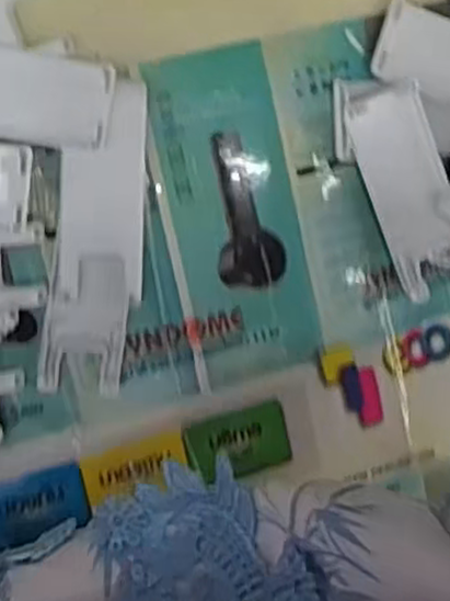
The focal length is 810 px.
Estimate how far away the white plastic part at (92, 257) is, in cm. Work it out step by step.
Opposite edges: (131, 81), (99, 392)
Physical size ≈ 14.4 cm
Size in pixels = √((131 − 99)² + (392 − 81)²) = 313 px
Depth = focal length × physical size ÷ size in pixels = 810 × 14.4 ÷ 313 = 37.3 cm
